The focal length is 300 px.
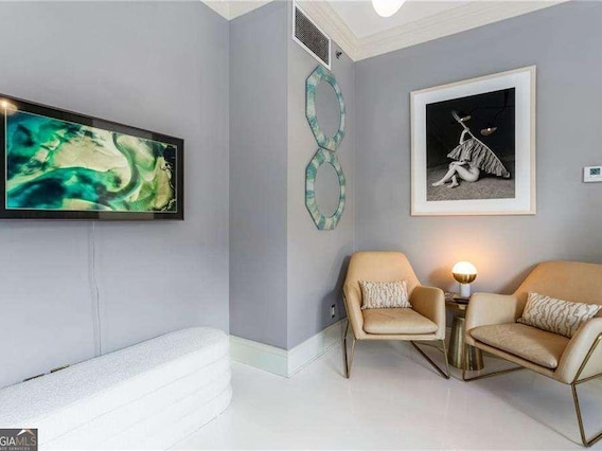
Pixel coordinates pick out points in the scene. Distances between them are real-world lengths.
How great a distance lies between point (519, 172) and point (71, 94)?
10.3 feet

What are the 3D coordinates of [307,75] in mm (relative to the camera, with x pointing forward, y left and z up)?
(2486, -60, 1249)

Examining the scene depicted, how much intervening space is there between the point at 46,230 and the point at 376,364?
239cm

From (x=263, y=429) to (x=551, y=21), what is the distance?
355 cm

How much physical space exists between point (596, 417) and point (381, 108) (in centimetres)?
287

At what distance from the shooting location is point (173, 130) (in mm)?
2157

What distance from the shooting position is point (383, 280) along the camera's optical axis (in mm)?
2729

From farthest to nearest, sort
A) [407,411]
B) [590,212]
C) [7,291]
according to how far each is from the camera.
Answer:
[590,212] > [407,411] > [7,291]

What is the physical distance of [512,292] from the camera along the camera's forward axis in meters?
2.46

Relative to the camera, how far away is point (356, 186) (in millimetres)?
3226

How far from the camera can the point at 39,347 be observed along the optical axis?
1.53 metres

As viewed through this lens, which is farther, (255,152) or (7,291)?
(255,152)

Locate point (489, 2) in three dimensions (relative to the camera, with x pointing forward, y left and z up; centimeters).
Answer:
(245, -158, 187)

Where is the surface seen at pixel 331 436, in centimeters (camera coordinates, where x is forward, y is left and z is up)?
(162, -17, -115)

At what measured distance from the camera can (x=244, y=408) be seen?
189 centimetres

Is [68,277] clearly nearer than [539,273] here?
Yes

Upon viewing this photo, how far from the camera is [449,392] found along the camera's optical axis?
202 centimetres

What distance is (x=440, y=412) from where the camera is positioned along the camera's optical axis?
1806 mm

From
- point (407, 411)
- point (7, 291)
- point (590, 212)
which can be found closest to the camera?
point (7, 291)

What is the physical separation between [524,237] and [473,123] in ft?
3.51

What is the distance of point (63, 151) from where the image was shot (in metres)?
1.53

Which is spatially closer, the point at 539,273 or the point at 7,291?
the point at 7,291

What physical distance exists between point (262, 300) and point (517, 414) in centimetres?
182
